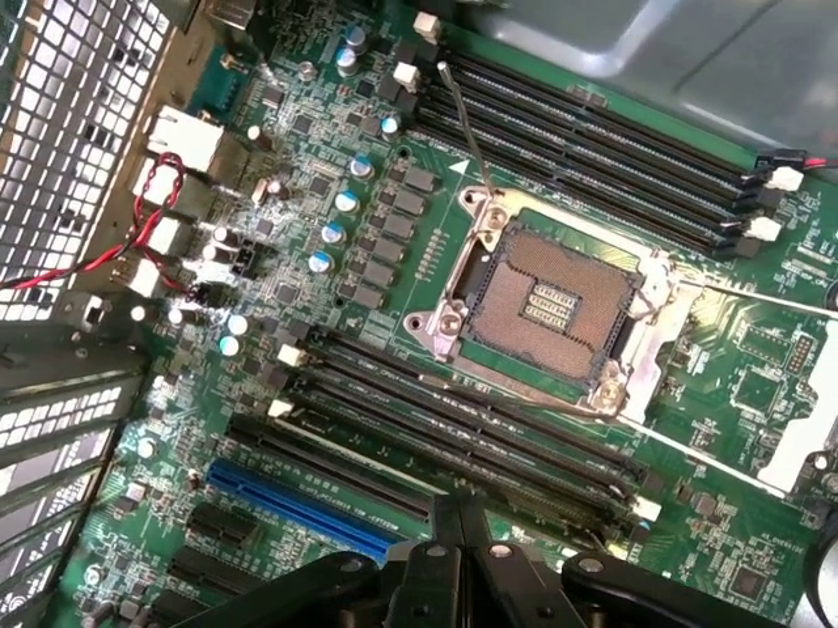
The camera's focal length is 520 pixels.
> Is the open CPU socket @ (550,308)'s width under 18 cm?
yes
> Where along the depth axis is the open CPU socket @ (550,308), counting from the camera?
21.0 cm
